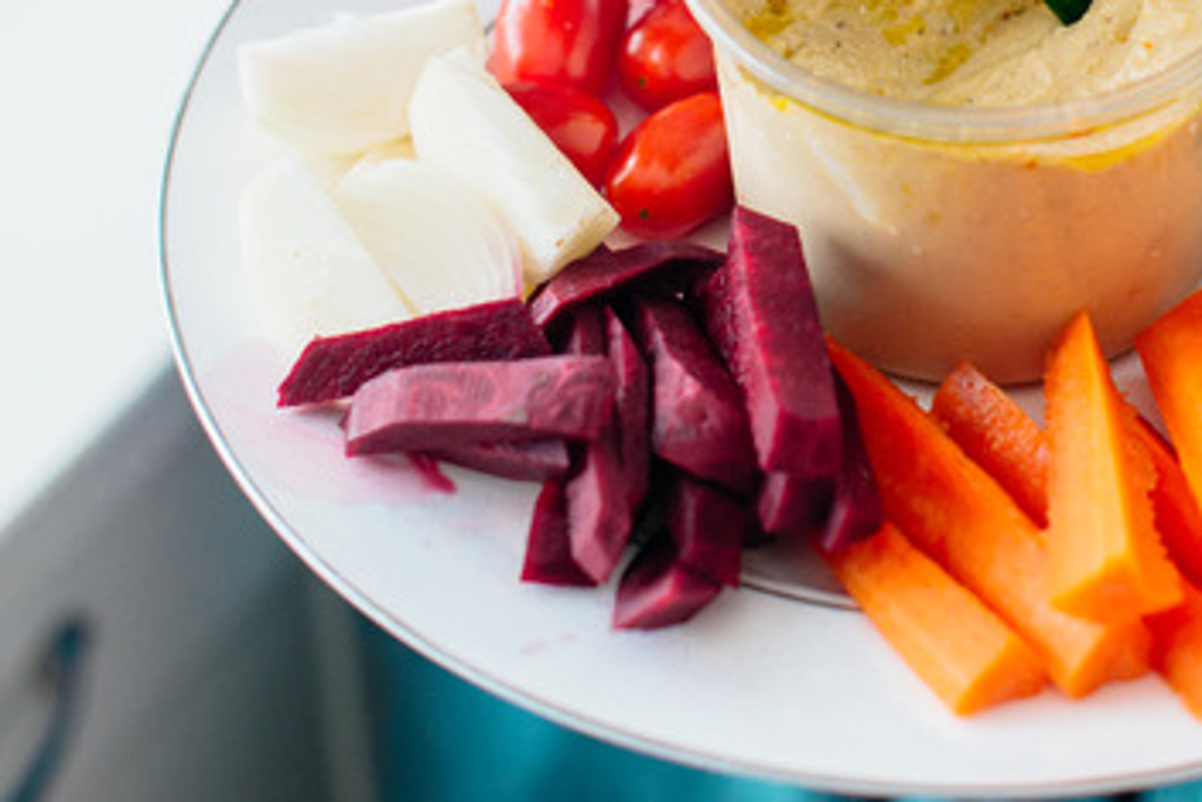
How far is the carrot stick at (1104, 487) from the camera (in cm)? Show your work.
Opposite edges: (1067, 325), (1156, 616)
Actual size ≈ 4.8 cm
Size in pixels = √((1156 − 1067)² + (616 − 325)²) = 304 px
Focal length ≈ 3830 px
Distance = focal length × actual size ÷ size in pixels = 3830 × 4.8 ÷ 304 = 60.5 cm
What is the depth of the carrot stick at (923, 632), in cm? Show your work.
Opposite edges: (853, 543), (1013, 701)
Actual size ≈ 3.5 cm
Size in pixels = √((1013 − 853)² + (701 − 543)²) = 225 px
Distance = focal length × actual size ÷ size in pixels = 3830 × 3.5 ÷ 225 = 59.6 cm
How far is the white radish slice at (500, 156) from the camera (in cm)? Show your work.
Opposite edges: (422, 72), (586, 257)
Actual size ≈ 4.2 cm
Size in pixels = √((586 − 422)² + (257 − 72)²) = 247 px
Distance = focal length × actual size ÷ size in pixels = 3830 × 4.2 ÷ 247 = 65.1 cm
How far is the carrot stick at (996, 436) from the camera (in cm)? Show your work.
Opposite edges: (932, 398), (1048, 518)
Actual size ≈ 2.7 cm
Size in pixels = √((1048 − 932)² + (518 − 398)²) = 167 px
Distance = focal length × actual size ÷ size in pixels = 3830 × 2.7 ÷ 167 = 61.9 cm
